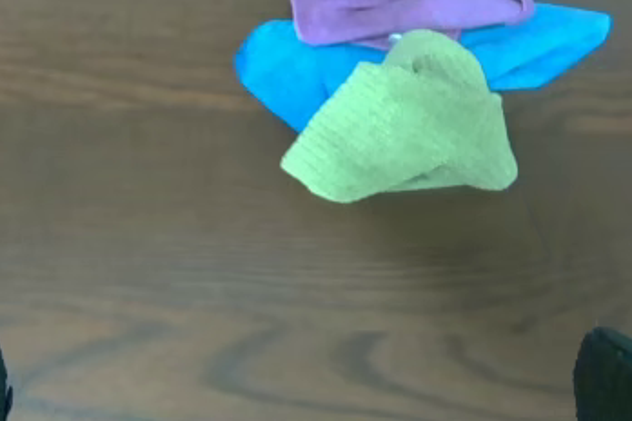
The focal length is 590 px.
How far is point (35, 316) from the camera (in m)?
0.41
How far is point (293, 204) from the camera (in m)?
0.47
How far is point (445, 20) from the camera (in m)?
0.51
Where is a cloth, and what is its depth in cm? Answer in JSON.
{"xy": [405, 133], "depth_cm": 41.0}
